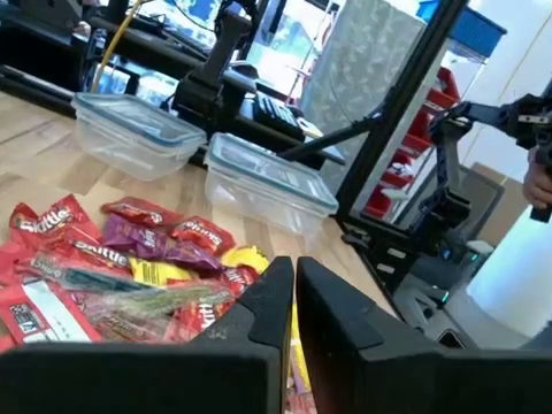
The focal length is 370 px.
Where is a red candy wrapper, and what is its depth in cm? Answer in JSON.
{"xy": [197, 230], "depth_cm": 44.3}
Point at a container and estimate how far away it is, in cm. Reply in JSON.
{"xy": [131, 133], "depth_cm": 54.6}
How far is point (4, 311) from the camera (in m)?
0.26
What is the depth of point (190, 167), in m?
0.70
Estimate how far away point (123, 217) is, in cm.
41.9
